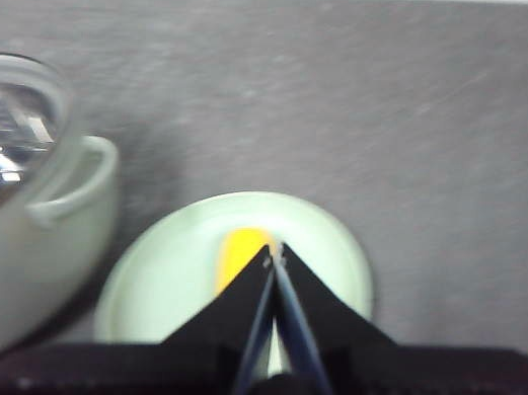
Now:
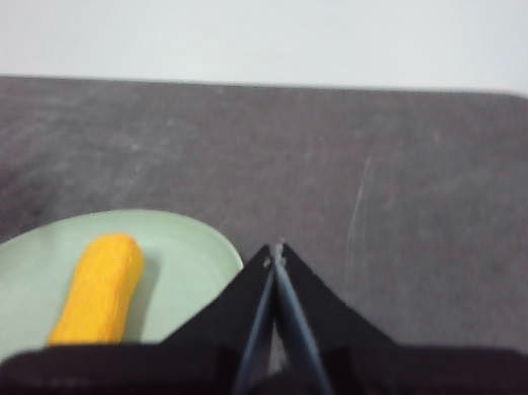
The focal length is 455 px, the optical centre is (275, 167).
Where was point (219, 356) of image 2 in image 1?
on the gripper
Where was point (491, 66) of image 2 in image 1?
out of view
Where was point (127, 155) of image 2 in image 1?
[242, 105]
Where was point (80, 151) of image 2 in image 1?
[199, 98]
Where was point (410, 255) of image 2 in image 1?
[527, 252]
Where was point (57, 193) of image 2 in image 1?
[187, 153]
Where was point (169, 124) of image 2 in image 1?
[278, 60]
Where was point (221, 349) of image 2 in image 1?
on the gripper
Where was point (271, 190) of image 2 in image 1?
[384, 158]
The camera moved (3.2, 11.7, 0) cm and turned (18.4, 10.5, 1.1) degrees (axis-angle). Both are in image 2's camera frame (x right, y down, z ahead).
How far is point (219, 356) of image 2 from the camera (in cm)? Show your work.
In image 1: it moves with the camera, so can't triangulate
Depth by eye ≈ 5.8 cm
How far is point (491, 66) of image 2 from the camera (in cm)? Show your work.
In image 1: out of view, so can't triangulate
Depth by eye ≈ 74.1 cm
